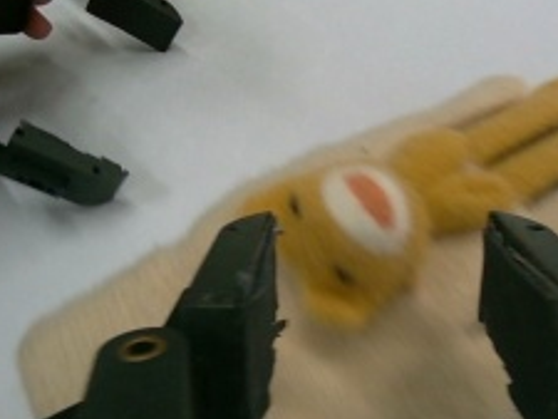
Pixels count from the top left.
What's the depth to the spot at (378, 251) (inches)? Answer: 5.8
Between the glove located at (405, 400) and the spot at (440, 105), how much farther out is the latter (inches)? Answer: 3.0
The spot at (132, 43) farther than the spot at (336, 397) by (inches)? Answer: 5.3
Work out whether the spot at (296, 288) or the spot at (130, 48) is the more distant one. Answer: spot at (130, 48)
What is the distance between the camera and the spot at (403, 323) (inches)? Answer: 6.1
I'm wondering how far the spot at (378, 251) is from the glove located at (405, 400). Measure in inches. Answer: 1.6
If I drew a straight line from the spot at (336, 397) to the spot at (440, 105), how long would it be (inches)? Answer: 5.1
